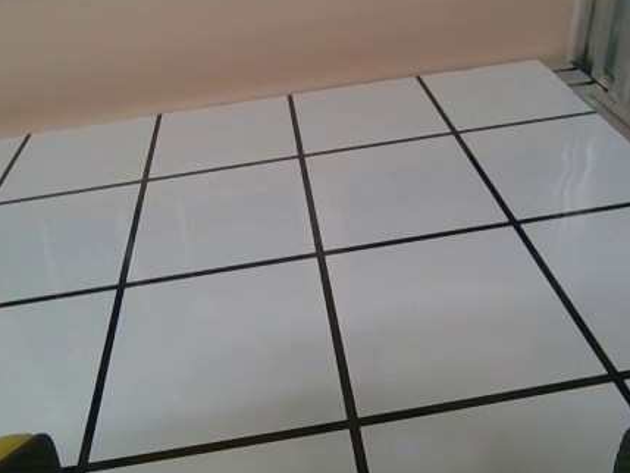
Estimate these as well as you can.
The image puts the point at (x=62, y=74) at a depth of 0.451 metres.
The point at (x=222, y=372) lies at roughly 0.238 metres from the camera.
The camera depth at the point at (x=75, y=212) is 0.347 metres.
